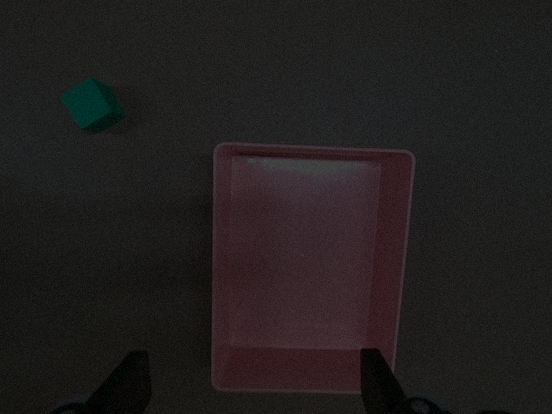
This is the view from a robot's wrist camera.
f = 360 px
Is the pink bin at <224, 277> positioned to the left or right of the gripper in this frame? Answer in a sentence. For alignment with the pink bin at <224, 277>, the direction of travel is left.
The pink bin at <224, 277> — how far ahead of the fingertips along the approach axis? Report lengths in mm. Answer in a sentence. The gripper's remaining advance to be level with the pink bin at <224, 277> is 342mm.
